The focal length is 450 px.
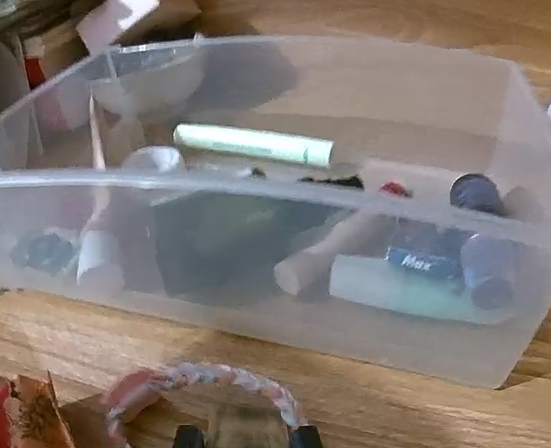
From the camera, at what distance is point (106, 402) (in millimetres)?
145

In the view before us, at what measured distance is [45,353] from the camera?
0.18 metres

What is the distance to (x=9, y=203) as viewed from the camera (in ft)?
0.53

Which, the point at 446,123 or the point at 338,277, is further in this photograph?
the point at 446,123

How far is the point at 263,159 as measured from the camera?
276 mm

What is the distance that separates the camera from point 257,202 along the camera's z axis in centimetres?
12.5

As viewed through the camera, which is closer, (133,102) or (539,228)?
(539,228)

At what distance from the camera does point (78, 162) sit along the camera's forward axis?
0.27 meters

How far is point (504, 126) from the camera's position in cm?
22.7

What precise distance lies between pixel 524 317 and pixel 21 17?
351 millimetres

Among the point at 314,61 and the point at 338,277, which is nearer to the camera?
the point at 338,277

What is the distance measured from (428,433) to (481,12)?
0.31 m

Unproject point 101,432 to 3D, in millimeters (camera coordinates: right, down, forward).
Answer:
(-64, 74, 144)

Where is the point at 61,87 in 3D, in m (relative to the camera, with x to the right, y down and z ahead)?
(-0.125, -0.089, 0.246)

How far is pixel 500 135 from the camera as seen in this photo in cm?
23.7

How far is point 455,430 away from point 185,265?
110 mm

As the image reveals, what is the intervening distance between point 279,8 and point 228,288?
0.28 metres

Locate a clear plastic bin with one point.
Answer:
(251,181)
